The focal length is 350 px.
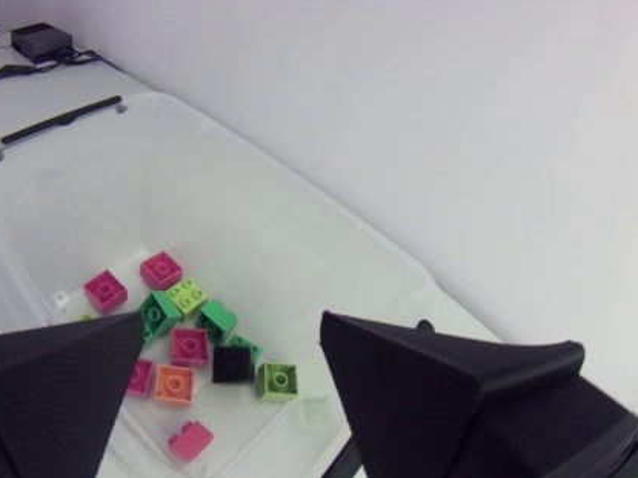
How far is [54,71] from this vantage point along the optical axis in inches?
22.09

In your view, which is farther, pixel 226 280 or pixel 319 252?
pixel 226 280

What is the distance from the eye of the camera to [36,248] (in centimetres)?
21.9

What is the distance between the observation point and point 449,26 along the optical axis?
1.118ft

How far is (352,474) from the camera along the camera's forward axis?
0.116 meters

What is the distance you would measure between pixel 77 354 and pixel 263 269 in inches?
8.69

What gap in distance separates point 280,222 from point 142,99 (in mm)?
156

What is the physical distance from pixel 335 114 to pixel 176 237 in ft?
0.934

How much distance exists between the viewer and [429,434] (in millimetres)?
59

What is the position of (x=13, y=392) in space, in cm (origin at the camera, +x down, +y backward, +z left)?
(2.6, -3.6, 4.7)

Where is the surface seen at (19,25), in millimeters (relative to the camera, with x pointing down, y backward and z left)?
(-899, -821, 1153)

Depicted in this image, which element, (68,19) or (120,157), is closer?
(120,157)

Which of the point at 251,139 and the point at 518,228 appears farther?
the point at 251,139

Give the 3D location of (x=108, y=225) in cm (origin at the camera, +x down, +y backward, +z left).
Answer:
(-1.3, -28.8, 19.7)

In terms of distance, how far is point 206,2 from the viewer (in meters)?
0.464

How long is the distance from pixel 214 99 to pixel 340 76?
246 millimetres

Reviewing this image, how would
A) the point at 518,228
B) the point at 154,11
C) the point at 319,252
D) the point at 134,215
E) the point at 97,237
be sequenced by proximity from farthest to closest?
1. the point at 154,11
2. the point at 518,228
3. the point at 134,215
4. the point at 97,237
5. the point at 319,252

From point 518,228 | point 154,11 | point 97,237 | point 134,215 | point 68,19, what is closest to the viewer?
point 97,237

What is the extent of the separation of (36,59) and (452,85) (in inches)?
34.97

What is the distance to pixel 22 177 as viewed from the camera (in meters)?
0.180

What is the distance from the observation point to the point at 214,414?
270 millimetres

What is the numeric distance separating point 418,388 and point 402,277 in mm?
160

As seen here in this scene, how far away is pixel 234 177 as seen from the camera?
25.6 centimetres
